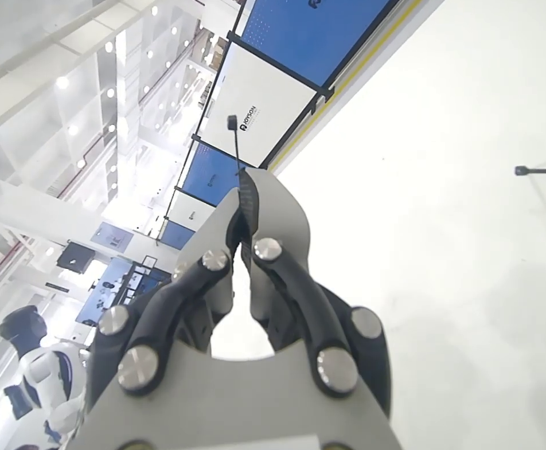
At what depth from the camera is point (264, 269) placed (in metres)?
0.087

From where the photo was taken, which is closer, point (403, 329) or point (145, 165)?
point (403, 329)

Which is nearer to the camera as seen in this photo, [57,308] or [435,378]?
[435,378]

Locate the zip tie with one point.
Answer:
(237,147)

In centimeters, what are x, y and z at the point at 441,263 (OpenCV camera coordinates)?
(13.1, 2.8, 21.2)

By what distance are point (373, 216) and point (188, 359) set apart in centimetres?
27.8

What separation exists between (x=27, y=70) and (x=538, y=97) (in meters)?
4.250

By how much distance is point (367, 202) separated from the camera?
0.321 meters

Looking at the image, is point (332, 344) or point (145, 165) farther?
point (145, 165)

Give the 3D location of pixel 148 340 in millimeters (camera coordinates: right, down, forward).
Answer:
(-31, 28, 68)

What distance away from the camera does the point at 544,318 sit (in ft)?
0.493

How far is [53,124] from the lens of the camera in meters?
3.529

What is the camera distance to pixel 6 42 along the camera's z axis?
2556mm

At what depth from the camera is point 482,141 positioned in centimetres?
21.2

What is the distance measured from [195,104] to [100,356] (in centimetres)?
629.4

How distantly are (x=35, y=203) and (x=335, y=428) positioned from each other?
425.4 cm

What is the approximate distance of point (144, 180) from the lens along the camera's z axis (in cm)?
531.3

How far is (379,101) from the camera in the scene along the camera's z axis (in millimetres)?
375
